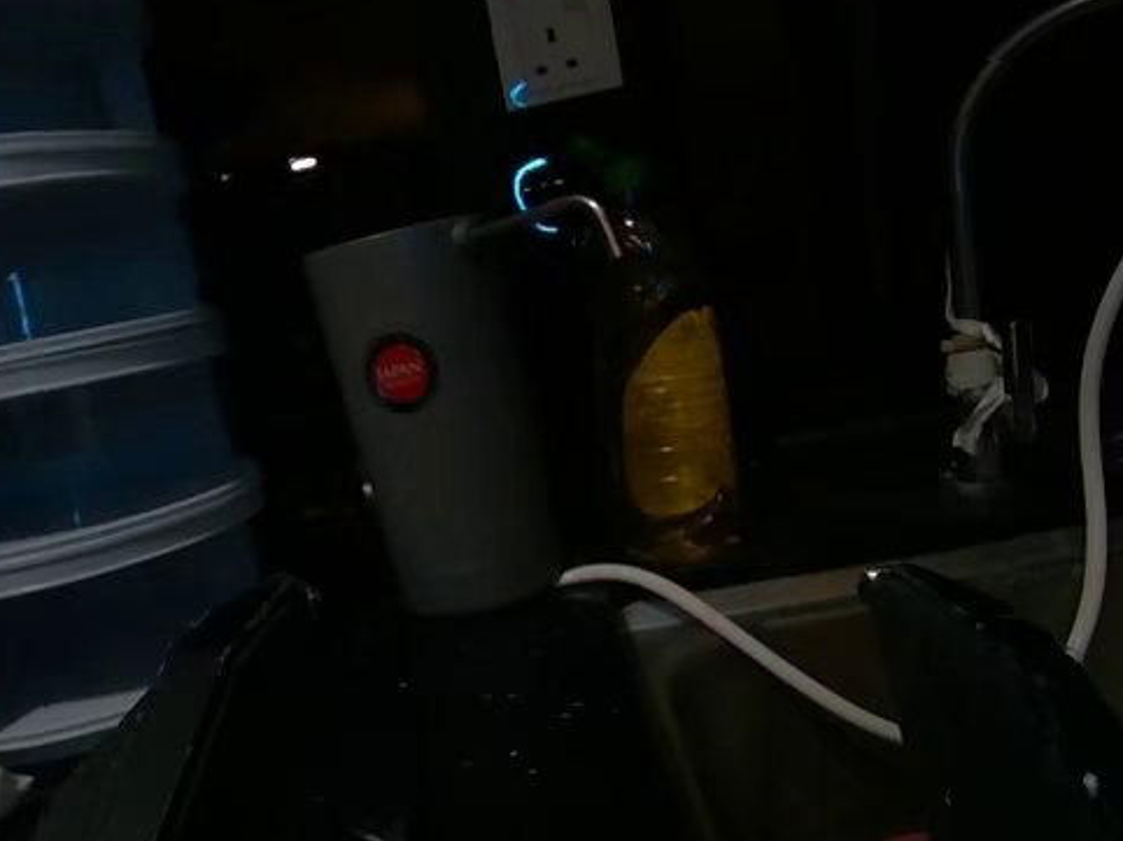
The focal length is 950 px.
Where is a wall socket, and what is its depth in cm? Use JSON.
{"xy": [558, 36], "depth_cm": 61.4}
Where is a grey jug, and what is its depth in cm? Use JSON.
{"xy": [434, 411], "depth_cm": 55.2}
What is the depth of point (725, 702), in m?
0.556
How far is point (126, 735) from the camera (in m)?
0.076
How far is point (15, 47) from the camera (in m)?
0.503
